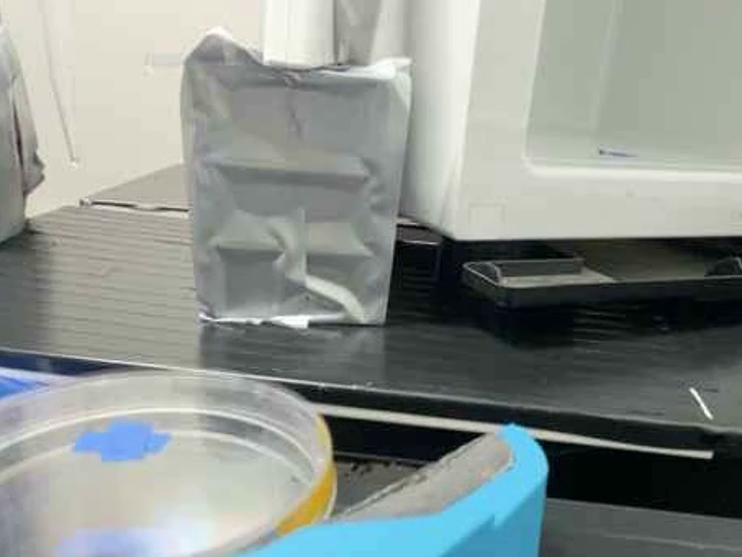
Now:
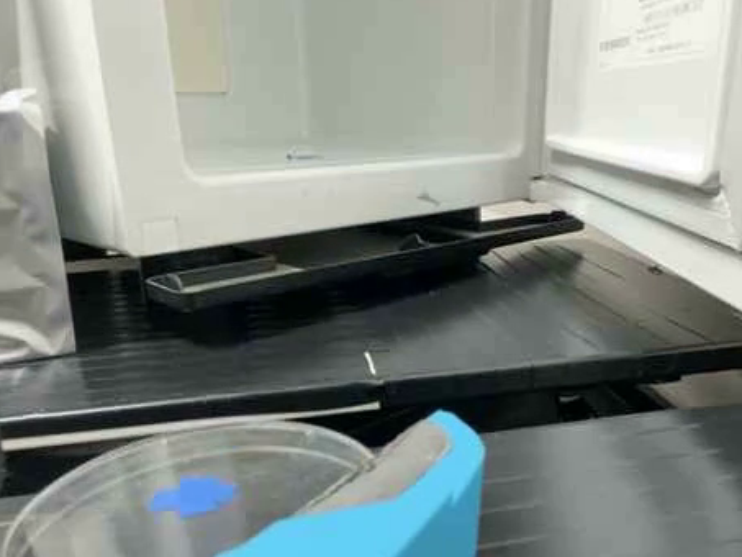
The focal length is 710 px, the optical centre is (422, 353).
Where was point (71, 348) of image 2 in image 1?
[381, 319]
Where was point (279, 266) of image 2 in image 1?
[586, 270]
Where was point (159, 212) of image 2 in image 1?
[489, 197]
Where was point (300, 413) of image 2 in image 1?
[618, 444]
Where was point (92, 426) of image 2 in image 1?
[408, 409]
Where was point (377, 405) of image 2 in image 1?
[708, 454]
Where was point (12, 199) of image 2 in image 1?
[365, 166]
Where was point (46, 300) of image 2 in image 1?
[370, 269]
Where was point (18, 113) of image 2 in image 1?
[391, 83]
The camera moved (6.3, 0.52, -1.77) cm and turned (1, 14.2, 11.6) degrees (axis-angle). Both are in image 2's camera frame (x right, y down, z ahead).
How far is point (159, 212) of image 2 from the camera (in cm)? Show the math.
Match in image 1: (489, 197)
Lens distortion: small
Corrected for the turn = (489, 197) rotated by (-1, -14.2, -11.6) degrees = (281, 216)
Shift in x = 281 − 159 = 122 px
Pixels from centre = 281 − 422 = -141 px
Depth = (focal length × move right − pixels from centre × move ahead) / shift = (710 × 6.3 − (-141) × (-1.77)) / 122 = (4473 − 249.57) / 122 = 4223.43 / 122 = 34.6 cm
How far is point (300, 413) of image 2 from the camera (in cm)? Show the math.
Match in image 1: (618, 444)
Lens distortion: small
Corrected for the turn = (618, 444) rotated by (-1, -14.2, -11.6) degrees = (453, 430)
Shift in x = 453 − 300 = 153 px
Pixels from centre = 453 − 422 = 31 px
Depth = (focal length × move right − pixels from centre × move ahead) / shift = (710 × 6.3 − 31 × (-1.77)) / 153 = (4473 − (-54.87)) / 153 = 4527.87 / 153 = 29.6 cm
